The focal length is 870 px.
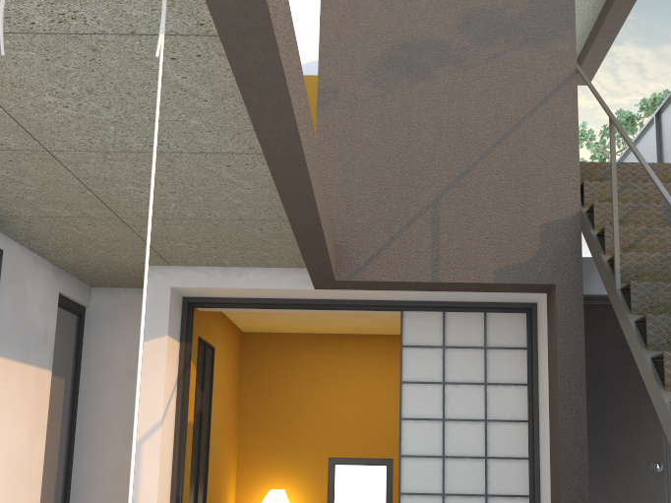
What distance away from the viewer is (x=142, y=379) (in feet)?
19.1

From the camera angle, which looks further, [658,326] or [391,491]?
[391,491]

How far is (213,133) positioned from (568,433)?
3.06 m

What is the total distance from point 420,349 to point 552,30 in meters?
2.40

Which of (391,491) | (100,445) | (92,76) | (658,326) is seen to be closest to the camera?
(92,76)

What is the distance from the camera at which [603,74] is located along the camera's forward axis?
1854 cm

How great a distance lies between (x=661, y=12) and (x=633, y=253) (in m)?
15.5

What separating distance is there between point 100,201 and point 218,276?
1.55 metres

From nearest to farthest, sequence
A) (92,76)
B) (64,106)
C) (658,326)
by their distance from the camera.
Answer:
(92,76)
(64,106)
(658,326)

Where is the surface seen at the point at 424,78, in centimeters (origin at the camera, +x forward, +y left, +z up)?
(590, -60, 117)

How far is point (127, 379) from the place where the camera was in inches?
262

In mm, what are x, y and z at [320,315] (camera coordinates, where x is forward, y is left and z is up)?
(7918, 138, -585)

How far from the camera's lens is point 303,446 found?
8.76 metres

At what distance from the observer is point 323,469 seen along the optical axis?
28.5 ft

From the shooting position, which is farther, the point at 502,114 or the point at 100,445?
the point at 100,445

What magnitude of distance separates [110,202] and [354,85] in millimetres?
2068

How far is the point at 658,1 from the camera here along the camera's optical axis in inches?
731

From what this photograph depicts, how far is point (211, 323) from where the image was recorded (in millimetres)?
7362

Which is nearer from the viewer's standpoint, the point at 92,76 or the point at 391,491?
the point at 92,76

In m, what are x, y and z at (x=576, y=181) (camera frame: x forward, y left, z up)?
(5.68, -1.58, 0.46)

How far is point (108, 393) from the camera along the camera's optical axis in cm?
663

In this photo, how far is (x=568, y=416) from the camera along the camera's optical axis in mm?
5320

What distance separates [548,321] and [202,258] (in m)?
2.33
